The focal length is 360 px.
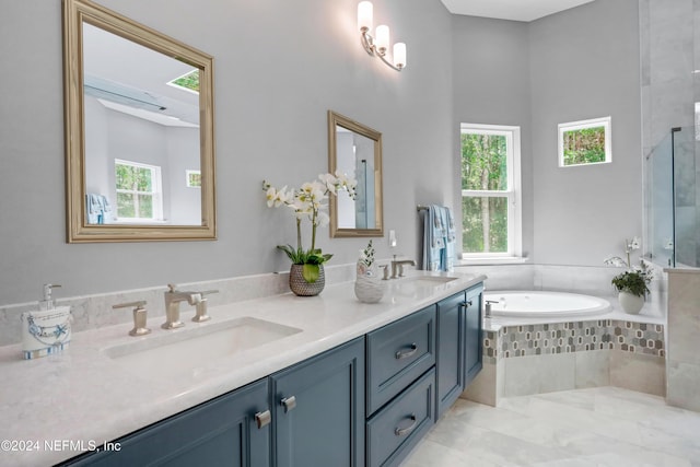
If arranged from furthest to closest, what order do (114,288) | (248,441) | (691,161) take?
(691,161) > (114,288) > (248,441)

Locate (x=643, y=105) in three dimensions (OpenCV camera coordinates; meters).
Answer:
(2.60, -1.13, 3.23)

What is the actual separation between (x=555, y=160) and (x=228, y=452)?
156 inches

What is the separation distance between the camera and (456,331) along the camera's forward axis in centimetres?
188

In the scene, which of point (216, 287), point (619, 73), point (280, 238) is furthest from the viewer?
point (619, 73)

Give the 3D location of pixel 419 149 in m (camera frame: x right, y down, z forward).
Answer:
(0.57, -0.69, 2.99)

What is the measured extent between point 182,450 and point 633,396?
117 inches

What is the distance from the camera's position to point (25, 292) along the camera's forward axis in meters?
0.91

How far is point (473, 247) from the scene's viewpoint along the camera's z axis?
381 centimetres

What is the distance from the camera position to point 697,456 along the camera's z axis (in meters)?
1.81

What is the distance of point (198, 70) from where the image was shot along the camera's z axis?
132 cm

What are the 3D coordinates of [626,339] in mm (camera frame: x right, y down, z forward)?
(1978, 760, 2613)

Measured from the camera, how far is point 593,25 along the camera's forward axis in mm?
3510

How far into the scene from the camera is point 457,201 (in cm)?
370

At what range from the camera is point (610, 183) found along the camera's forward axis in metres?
3.44

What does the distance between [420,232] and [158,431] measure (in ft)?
8.31

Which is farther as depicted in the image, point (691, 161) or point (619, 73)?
point (619, 73)

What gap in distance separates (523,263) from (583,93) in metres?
1.76

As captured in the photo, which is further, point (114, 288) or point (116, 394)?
point (114, 288)

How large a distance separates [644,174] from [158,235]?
12.8ft

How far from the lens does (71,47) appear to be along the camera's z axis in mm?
989

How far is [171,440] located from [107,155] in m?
0.83

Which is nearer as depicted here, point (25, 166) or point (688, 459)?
point (25, 166)
